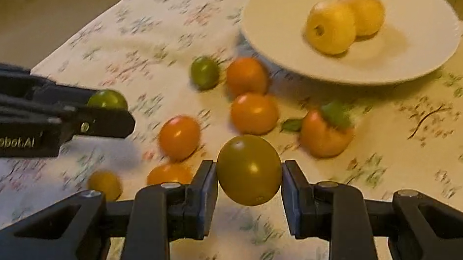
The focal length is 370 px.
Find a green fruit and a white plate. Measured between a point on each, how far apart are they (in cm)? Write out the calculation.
Green fruit: at (203, 71), depth ≈ 32.8 cm
White plate: at (417, 38), depth ≈ 32.8 cm
Difference in the image plane ≈ 20.7 cm
Depth difference = 32.8 − 32.8 = 0.0 cm
Straight-line distance = √(difference in the image plane² + depth difference²) = √(20.7² + 0.0²) = 20.7 cm
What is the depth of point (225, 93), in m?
0.332
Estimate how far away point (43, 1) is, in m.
1.454
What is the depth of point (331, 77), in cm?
27.2
